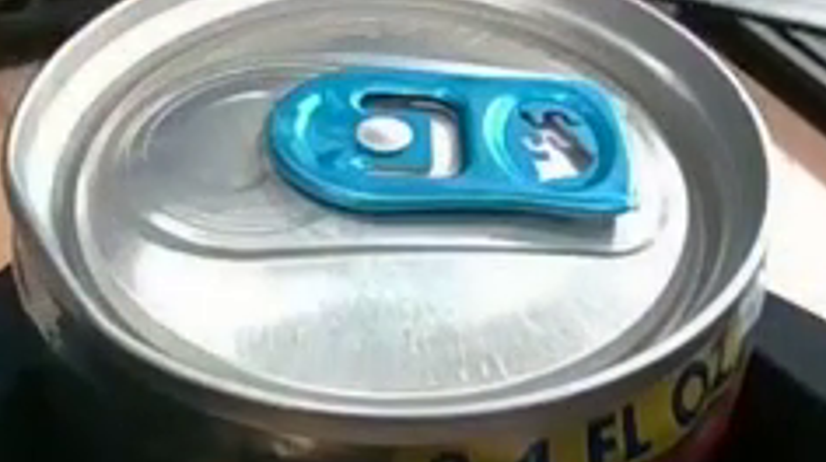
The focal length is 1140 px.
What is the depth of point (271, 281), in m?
0.07
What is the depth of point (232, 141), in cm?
8.4
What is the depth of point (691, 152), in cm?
8.4
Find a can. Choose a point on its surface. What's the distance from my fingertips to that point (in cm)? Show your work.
Where the fingertips would meet: pixel (394, 300), depth ≈ 10.9 cm
Can: pixel (386, 169), depth ≈ 8.1 cm
Ahead = object depth - fingertip depth = 8.1 - 10.9 = -2.8 cm
Right of the fingertips ≈ -0.3 cm
Down from the fingertips ≈ -1.4 cm
Total distance = sqrt(ahead^2 + right^2 + down^2) = sqrt((-2.8)^2 + (-0.3)^2 + (-1.4)^2) = 3.1 cm
